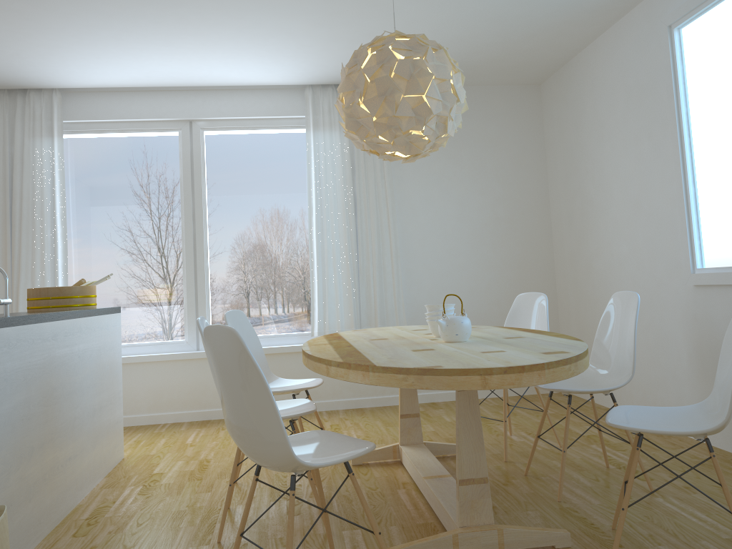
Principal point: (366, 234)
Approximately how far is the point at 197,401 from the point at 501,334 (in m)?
2.98

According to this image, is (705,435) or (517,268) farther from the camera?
(517,268)

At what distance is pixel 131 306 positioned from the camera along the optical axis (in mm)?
5153

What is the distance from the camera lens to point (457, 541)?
2.27 meters

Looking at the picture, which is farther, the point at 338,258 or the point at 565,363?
the point at 338,258

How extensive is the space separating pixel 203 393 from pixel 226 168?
1859mm

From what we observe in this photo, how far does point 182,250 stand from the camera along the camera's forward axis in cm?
523

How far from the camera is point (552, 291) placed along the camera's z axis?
550 centimetres

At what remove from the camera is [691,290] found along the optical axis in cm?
366

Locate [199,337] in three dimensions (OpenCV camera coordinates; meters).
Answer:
(-1.36, 0.84, 5.17)

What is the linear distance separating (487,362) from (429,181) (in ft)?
11.5

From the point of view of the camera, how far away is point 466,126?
218 inches

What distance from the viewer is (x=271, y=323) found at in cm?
528

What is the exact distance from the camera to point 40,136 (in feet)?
16.5

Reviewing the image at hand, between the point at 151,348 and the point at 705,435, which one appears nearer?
the point at 705,435

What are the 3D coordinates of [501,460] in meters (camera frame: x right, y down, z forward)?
(0.75, 1.24, 3.49)

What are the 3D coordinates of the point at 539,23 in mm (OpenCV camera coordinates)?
(1177, -1430, 4294)

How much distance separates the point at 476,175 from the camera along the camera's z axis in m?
5.51

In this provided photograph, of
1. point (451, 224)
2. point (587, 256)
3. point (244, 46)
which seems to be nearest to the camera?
point (244, 46)

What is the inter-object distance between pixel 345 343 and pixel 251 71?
2.72m

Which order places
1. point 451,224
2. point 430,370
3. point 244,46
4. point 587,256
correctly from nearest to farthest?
point 430,370
point 244,46
point 587,256
point 451,224

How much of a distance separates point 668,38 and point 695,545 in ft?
8.99

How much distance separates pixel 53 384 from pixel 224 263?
8.04 ft
